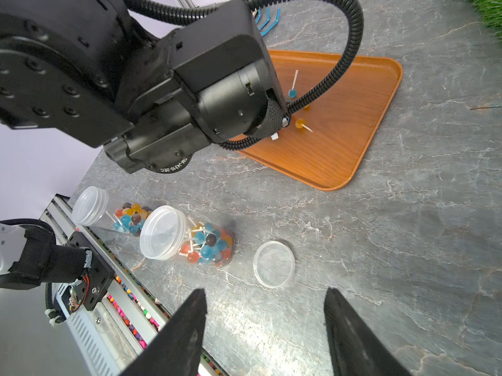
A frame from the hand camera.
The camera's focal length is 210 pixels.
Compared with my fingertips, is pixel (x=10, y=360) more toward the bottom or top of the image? bottom
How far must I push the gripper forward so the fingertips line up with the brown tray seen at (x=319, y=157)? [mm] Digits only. 236
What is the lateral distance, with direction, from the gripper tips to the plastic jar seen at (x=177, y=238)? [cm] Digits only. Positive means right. -9.4
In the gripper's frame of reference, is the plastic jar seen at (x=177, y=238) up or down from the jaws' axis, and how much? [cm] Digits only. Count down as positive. 6.2
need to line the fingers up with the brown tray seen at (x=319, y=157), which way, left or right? right
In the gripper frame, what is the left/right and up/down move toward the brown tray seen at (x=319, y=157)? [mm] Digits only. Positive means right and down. 81, 21
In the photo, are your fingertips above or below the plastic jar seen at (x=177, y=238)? below
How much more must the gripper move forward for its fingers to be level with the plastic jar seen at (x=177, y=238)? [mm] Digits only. 113
